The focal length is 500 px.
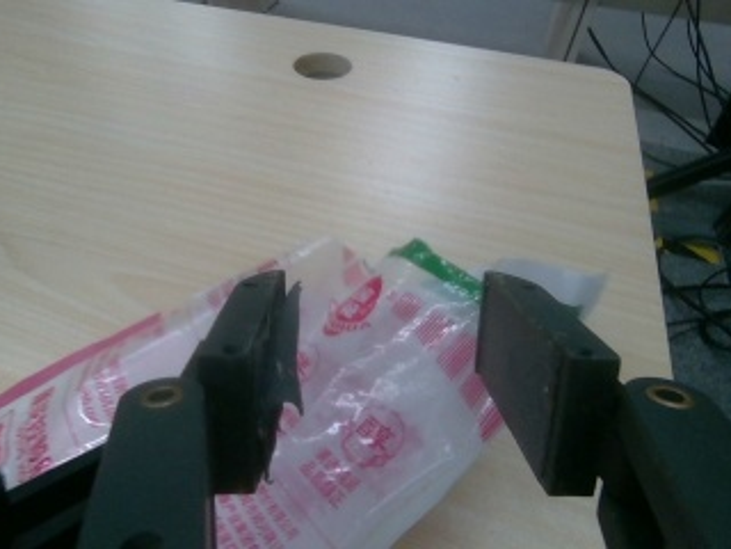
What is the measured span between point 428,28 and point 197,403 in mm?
2260

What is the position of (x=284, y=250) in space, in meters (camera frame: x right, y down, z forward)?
(-0.046, -0.013, 0.275)

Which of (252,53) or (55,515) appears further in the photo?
(252,53)

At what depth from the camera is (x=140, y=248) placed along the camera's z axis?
0.892 ft

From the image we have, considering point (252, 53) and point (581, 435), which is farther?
point (252, 53)

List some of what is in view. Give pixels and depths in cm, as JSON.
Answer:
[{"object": "bag", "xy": [62, 401], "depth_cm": 15.4}]

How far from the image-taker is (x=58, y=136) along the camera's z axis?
342 mm

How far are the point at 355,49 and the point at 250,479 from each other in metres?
0.443

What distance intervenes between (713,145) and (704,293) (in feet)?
1.502

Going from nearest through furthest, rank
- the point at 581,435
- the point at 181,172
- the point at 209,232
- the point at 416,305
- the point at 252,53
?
1. the point at 581,435
2. the point at 416,305
3. the point at 209,232
4. the point at 181,172
5. the point at 252,53

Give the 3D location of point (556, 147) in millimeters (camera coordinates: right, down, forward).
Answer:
(133, -89, 356)

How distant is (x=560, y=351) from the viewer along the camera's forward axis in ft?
0.240

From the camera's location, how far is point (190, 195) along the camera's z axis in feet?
0.997

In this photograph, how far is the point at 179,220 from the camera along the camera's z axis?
11.32 inches

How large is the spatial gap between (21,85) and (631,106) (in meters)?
0.487

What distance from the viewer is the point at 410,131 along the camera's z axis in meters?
0.362

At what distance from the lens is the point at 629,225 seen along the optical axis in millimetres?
302

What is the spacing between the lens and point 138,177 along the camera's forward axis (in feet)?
1.027
